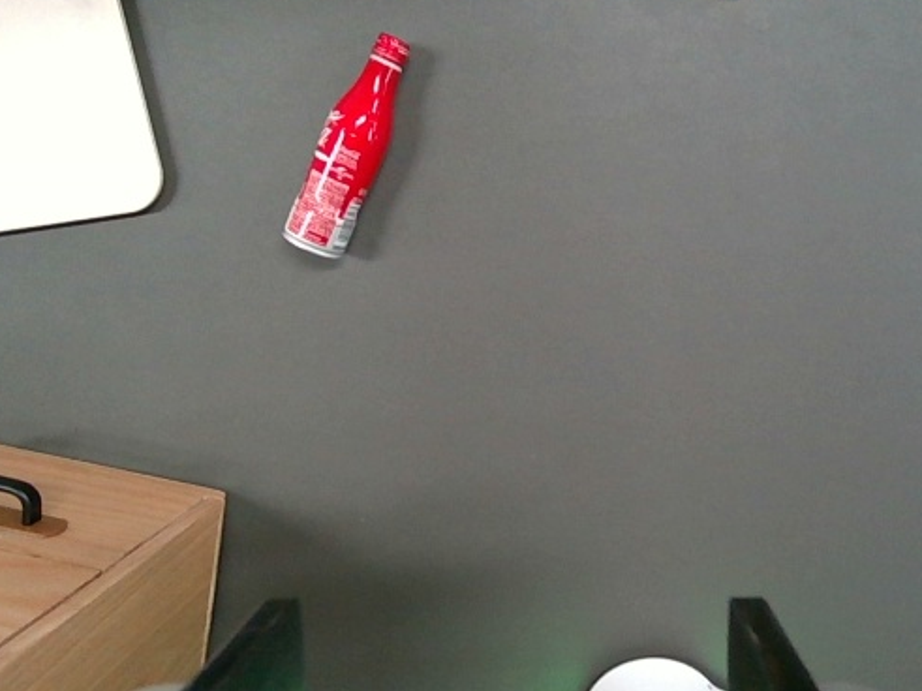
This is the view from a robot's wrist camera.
true width of the coke bottle located at [342, 145] (centimetres): 5.3
the beige tray located at [29, 81] vs the wooden two-drawer cabinet located at [57, 590] nearer camera: wooden two-drawer cabinet
the coke bottle located at [342, 145] distance to camera (centimetres): 58.9
longest extent of the coke bottle located at [342, 145] (centimetres): 19.0
